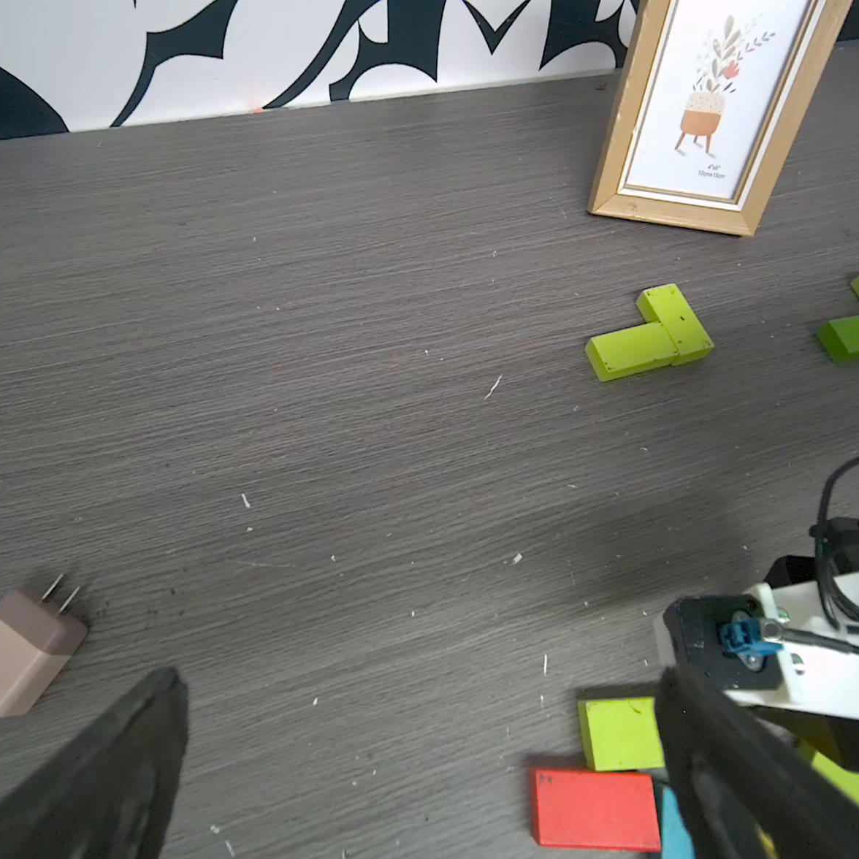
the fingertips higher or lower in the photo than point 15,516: Lower.
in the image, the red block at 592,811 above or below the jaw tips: Below.
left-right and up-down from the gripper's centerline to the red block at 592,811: Right: 87 mm, down: 179 mm.
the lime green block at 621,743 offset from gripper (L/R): Right: 106 mm.
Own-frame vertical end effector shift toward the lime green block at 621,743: Down.
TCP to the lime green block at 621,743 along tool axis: 92 mm.
